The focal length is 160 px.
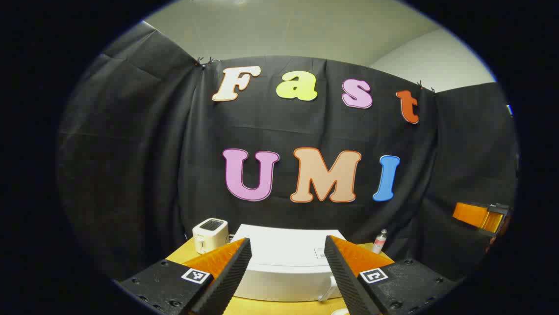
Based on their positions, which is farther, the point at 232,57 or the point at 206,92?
the point at 232,57

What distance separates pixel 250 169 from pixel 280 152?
0.183 m

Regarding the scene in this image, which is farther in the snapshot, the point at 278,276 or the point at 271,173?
the point at 271,173

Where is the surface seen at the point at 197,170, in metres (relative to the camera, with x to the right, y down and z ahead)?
(-0.474, 0.080, 0.817)

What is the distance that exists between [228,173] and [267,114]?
1.365ft

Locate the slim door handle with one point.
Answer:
(331,289)

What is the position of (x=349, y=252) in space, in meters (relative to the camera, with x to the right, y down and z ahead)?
(0.056, 0.086, 0.094)

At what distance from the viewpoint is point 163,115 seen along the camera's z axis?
692 mm

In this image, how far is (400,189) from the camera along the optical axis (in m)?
0.687

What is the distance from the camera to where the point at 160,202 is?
65.9 cm

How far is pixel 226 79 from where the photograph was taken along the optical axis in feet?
2.803

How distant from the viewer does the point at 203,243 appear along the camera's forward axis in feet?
1.736

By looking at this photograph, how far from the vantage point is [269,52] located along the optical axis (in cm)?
97.4

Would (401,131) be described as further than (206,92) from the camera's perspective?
No

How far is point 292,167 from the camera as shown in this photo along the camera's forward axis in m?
0.768

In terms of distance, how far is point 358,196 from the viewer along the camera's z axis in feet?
2.371

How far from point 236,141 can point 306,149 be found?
36.9 cm

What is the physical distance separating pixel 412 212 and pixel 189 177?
1.400 m
